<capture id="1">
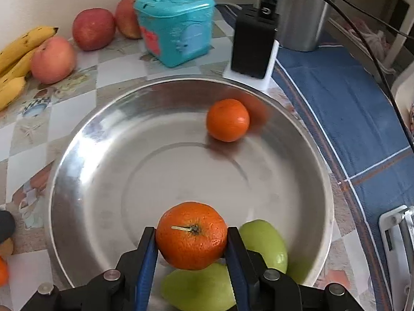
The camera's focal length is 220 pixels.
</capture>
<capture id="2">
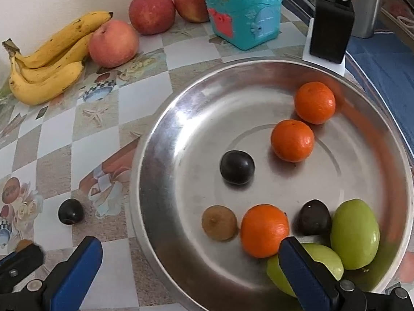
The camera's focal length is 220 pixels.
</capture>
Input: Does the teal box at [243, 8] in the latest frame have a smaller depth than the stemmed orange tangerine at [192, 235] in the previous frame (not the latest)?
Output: no
